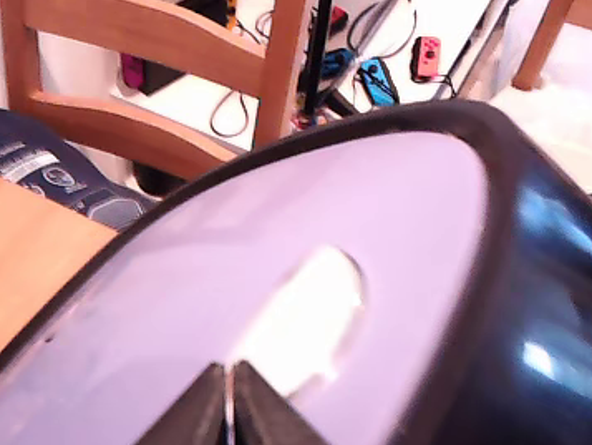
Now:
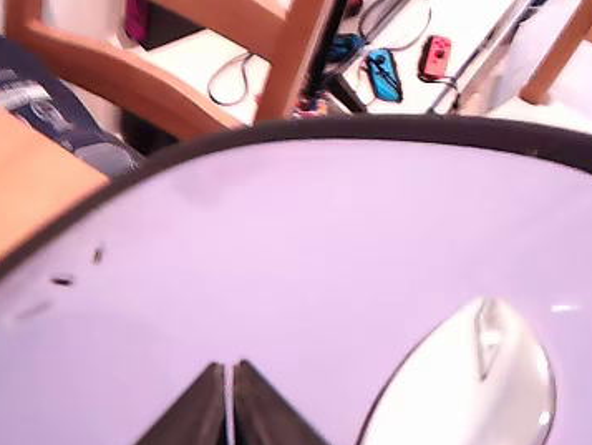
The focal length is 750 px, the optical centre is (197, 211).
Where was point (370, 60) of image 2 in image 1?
[363, 71]
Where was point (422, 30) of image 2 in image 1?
[409, 33]
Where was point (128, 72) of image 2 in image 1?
[128, 124]
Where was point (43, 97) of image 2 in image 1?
[53, 162]
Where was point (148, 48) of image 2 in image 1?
[148, 93]
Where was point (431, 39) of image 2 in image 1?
[420, 40]
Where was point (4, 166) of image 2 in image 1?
[23, 237]
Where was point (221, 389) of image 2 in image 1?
on the gripper
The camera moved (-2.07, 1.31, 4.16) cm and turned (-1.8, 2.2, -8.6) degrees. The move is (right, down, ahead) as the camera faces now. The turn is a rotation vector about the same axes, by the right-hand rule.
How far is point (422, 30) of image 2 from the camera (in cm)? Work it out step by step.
In image 1: (409, 33)
Lens distortion: small
With the camera's turn undone = (409, 33) rotated by (1.8, -2.2, 8.6) degrees = (406, 42)
Shift in x = 406 - 422 = -16 px
Pixels from centre = 406 - 197 = 209 px
Depth = (focal length · move right - pixels from centre · move ahead) / shift = (750 · (-2.07) - 209 · 4.16) / (-16) = (-1552.5 - 869.44) / (-16) = -2421.94 / (-16) = 151.4 cm
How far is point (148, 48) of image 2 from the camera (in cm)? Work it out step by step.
In image 1: (148, 93)
Lens distortion: small
With the camera's turn undone = (148, 93) rotated by (1.8, -2.2, 8.6) degrees = (139, 60)
Shift in y = 60 - 48 = 12 px
Pixels from centre = 60 - 211 = -151 px
Depth = (focal length · move down - pixels from centre · move ahead) / shift = (750 · 1.31 - (-151) · 4.16) / 12 = (982.5 - (-628.16)) / 12 = 1610.66 / 12 = 134.2 cm
